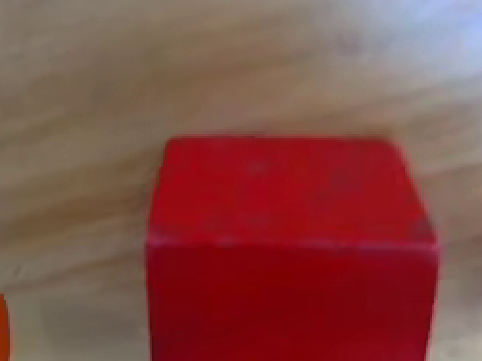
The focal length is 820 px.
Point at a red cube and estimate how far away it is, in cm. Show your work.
Position in the image: (291, 299)
Edge pixels: (150, 298), (435, 304)
Span in the image = sqrt((435 - 150)^2 + (304 - 298)^2) = 285 px
Actual span ≈ 3.8 cm
Depth = focal length * actual span / span in the image = 820 * 3.8 / 285 = 10.9 cm
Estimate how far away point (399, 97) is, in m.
0.139
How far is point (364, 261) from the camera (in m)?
0.108
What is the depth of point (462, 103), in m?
0.139
